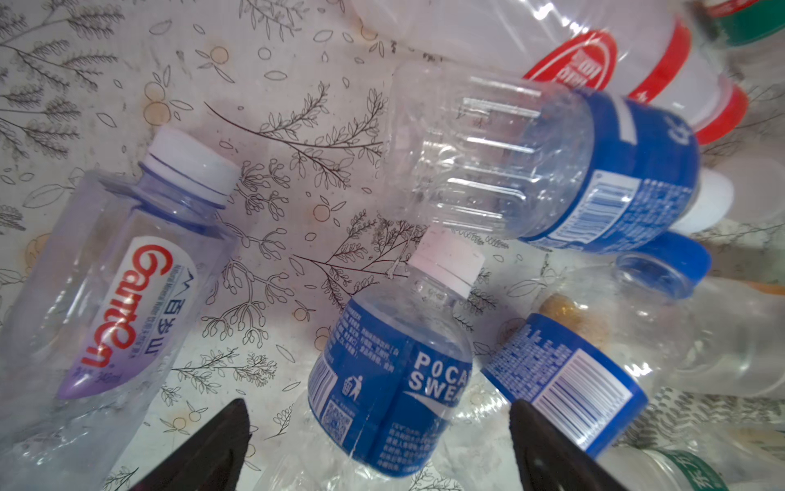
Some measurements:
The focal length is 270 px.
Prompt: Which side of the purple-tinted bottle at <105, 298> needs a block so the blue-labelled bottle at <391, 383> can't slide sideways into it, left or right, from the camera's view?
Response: right

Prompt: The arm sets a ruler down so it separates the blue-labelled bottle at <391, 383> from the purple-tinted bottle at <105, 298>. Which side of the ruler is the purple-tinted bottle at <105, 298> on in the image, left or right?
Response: left

